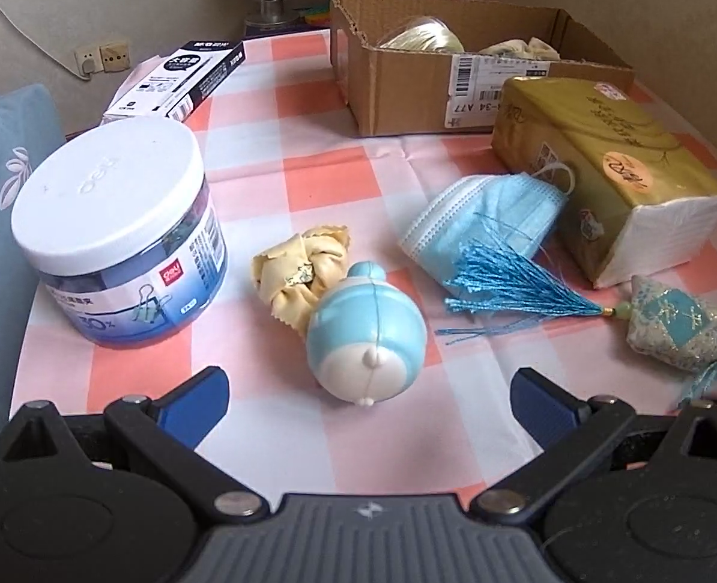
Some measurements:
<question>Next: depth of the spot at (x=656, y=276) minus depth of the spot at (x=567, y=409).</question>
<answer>126 mm.</answer>
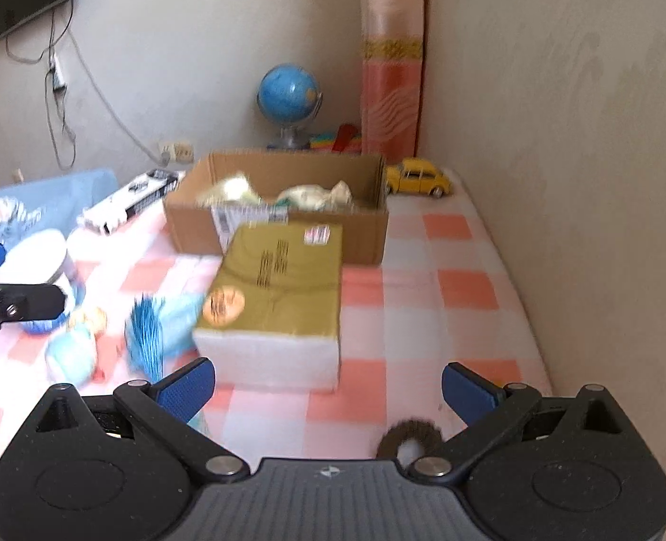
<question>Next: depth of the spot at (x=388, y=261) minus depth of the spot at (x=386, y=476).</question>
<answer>307 mm.</answer>
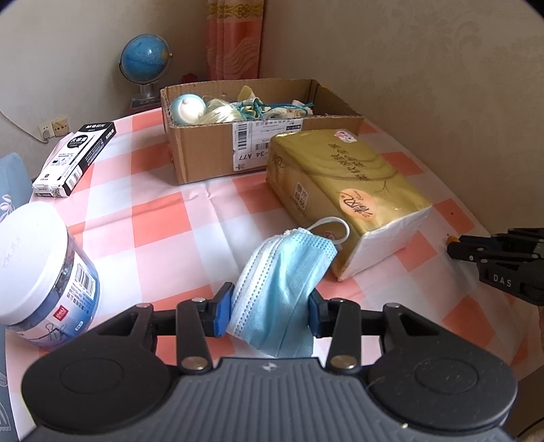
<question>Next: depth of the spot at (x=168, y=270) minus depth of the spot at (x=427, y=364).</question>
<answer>139 mm.</answer>
